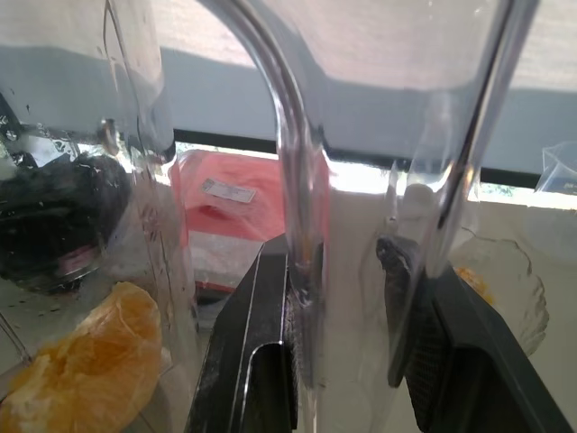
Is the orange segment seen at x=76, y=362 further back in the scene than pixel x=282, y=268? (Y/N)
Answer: Y
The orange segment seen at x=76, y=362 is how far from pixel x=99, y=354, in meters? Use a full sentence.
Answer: The 3D distance between pixel x=99, y=354 and the orange segment seen at x=76, y=362 comes to 0.007 m.
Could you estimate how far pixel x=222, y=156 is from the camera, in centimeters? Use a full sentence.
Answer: Pixel x=222, y=156 appears at a camera distance of 45.3 cm.
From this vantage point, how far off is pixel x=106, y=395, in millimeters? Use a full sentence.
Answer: Pixel x=106, y=395 sits 111 mm from the camera.
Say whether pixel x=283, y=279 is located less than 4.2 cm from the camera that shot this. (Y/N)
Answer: N
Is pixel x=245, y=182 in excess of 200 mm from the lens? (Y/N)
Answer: Y
